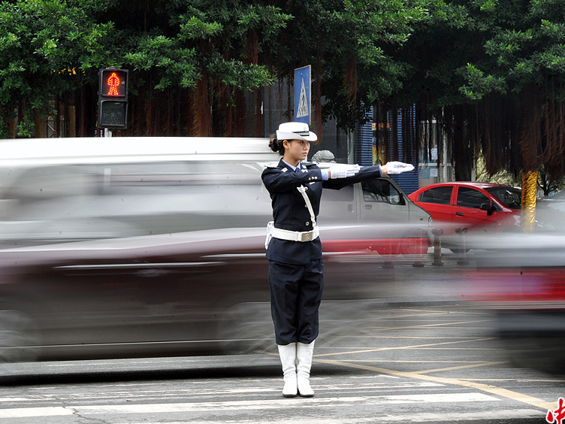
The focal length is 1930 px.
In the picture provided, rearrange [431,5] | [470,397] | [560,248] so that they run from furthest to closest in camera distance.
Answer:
[431,5] > [470,397] > [560,248]

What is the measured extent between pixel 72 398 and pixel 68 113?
77.0 feet

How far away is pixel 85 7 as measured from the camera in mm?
30966

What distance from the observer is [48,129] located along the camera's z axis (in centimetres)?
3821

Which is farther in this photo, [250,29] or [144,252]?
[250,29]

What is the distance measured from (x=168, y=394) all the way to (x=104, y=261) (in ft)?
4.00

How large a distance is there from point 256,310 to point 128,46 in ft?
57.9

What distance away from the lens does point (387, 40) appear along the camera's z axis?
35.6 metres

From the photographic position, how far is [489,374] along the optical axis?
14505 mm

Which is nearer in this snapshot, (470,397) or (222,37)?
(470,397)

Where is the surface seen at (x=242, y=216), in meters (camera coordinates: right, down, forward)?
(-0.30, 0.04, 14.43)

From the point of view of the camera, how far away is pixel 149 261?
1391 cm

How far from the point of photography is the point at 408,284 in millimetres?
18019

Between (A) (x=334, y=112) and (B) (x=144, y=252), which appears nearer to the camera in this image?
(B) (x=144, y=252)

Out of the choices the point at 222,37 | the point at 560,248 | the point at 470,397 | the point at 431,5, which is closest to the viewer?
the point at 560,248

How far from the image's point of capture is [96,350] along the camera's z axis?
13775 mm

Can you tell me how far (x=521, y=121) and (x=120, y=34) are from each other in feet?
40.9

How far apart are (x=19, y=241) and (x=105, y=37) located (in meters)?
17.7

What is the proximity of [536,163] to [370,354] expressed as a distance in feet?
80.3

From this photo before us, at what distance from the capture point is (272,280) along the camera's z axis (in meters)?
12.9

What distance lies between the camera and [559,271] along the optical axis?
33.0 ft

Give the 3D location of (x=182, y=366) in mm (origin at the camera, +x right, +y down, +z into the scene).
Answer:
(-823, 1267, 15871)

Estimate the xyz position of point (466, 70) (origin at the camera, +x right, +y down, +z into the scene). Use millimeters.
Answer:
(3690, -2834, 38666)
